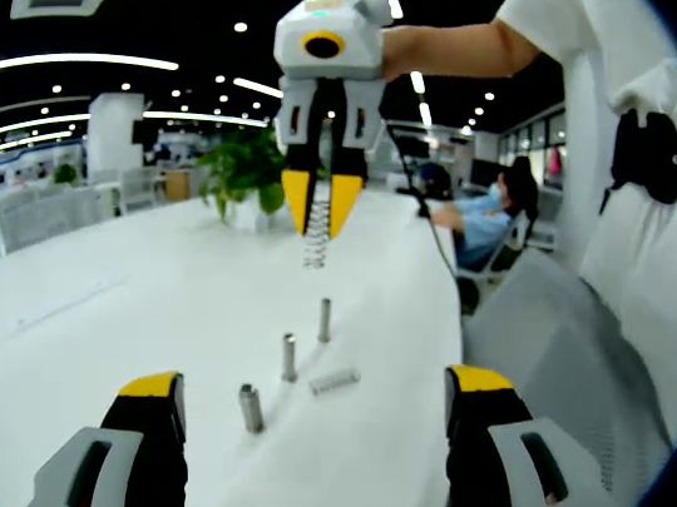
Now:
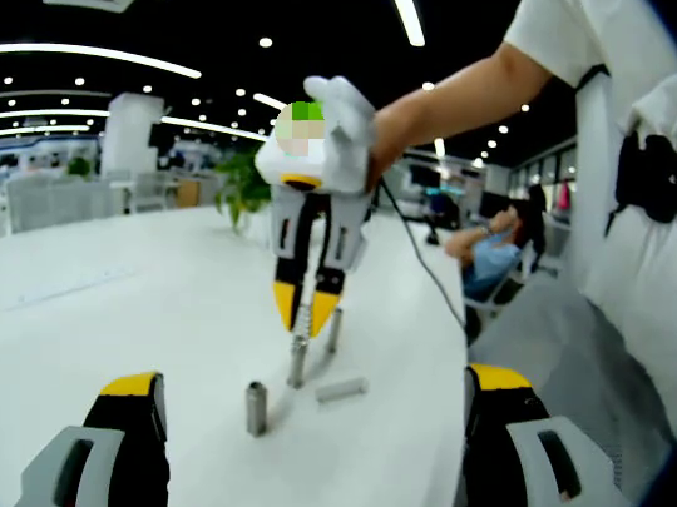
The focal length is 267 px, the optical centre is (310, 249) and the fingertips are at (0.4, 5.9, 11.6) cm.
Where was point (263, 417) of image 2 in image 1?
[259, 416]
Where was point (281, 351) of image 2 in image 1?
[274, 345]
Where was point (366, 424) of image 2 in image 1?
[361, 414]
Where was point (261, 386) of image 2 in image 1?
[252, 388]
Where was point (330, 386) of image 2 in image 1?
[323, 377]
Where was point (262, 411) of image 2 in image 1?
[257, 410]
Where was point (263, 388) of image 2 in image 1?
[255, 390]
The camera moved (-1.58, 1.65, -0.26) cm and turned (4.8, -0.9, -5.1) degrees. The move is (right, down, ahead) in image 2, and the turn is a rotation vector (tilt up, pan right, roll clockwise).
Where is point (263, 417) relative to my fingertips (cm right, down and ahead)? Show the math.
Same point in image 1: (259, 416)
Lens distortion: significant, but it mostly cancels in the depth
Corrected for the turn = (259, 416) rotated by (-4.8, 0.9, 5.1) degrees = (244, 443)
Shift in y = 443 - 417 = 26 px
Pixels from centre = 443 - 249 = 194 px
Depth = (focal length × move down - pixels from centre × move ahead) / shift = (267 × 1.65 - 194 × (-0.26)) / 26 = (440.55 - (-50.44)) / 26 = 490.99 / 26 = 18.9 cm
Right of the camera ≈ -3.9 cm
Down from the camera ≈ 14.1 cm
From the fingertips = (right, down, depth) - fingertips = (-3.9, 14.1, 18.9) - (0.4, 5.9, 11.6) = (-4.3, 8.2, 7.3) cm
Between the fingers? no
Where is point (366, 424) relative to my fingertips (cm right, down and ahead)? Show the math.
Same point in image 1: (361, 414)
Lens distortion: too large to triangulate
Estimated depth ≈ 20.7 cm
Right of the camera ≈ 5.3 cm
Down from the camera ≈ 16.4 cm
From the fingertips = (right, down, depth) - fingertips = (5.3, 16.4, 20.7) - (0.4, 5.9, 11.6) = (4.9, 10.5, 9.1) cm
Between the fingers? no
